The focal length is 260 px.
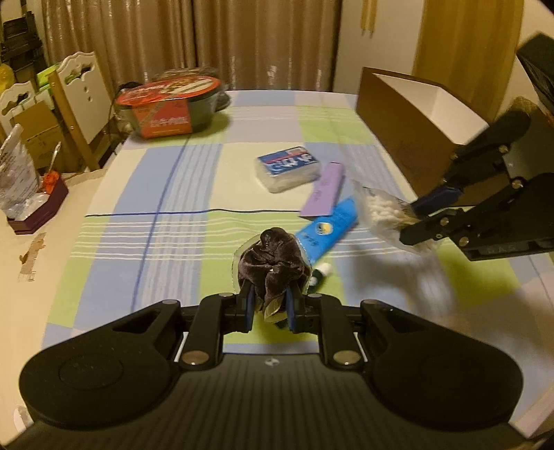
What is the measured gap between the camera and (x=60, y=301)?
219 millimetres

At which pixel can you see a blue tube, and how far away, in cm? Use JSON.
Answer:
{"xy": [329, 230], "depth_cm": 29.6}

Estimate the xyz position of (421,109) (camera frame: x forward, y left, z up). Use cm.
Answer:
(56.0, -40.1, 29.8)

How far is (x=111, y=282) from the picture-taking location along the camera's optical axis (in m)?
0.247

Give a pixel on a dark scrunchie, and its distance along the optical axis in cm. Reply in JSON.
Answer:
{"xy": [273, 264], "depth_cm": 14.8}

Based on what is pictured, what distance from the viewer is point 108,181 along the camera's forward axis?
36.8 cm

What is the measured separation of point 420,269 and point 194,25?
1518 millimetres

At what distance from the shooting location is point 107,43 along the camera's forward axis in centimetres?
101.5

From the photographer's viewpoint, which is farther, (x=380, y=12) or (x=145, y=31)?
(x=145, y=31)

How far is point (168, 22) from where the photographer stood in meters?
1.044

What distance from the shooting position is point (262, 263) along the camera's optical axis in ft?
0.493

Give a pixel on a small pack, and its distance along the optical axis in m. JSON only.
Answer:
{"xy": [289, 168], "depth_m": 0.350}

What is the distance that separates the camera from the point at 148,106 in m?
0.381

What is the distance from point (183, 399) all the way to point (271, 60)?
1.605m

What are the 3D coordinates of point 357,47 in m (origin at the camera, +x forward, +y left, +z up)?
(0.978, -0.406, 0.823)

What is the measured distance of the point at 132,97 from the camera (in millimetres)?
389

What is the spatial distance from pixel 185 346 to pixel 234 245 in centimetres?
22.9

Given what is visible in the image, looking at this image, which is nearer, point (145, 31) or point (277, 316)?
point (277, 316)

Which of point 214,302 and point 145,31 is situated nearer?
point 214,302

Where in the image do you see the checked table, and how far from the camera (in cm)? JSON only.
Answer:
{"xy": [180, 194], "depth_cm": 35.0}

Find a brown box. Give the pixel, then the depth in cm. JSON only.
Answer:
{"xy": [409, 128], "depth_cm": 35.9}

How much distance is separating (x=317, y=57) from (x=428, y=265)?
1.423 m

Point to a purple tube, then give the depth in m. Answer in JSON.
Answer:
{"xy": [323, 195], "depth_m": 0.329}
